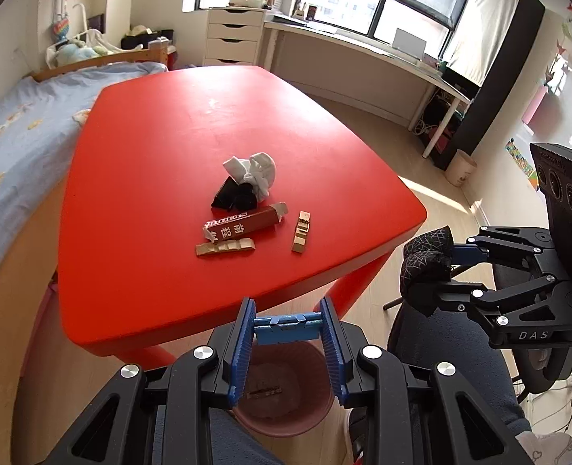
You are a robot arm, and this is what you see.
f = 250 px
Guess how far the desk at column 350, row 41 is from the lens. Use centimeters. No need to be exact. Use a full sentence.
The distance between the lens and the desk at column 350, row 41 is 120 cm.
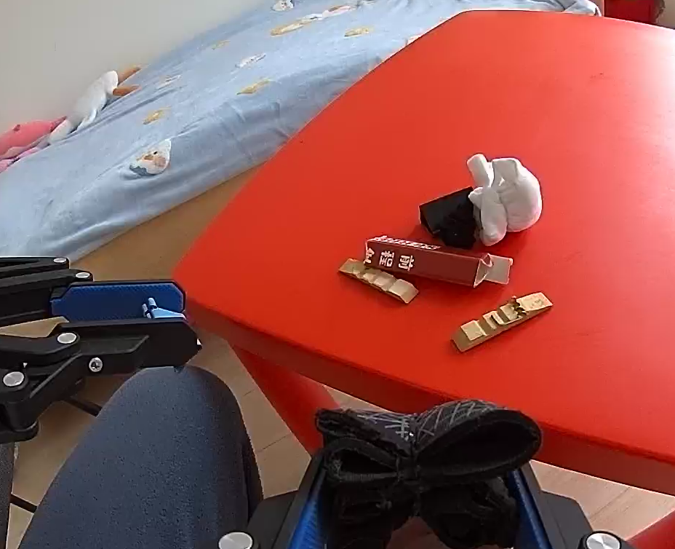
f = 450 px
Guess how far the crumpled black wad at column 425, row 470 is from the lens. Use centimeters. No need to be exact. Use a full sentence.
The distance between the lens and the crumpled black wad at column 425, row 470 is 9 cm.
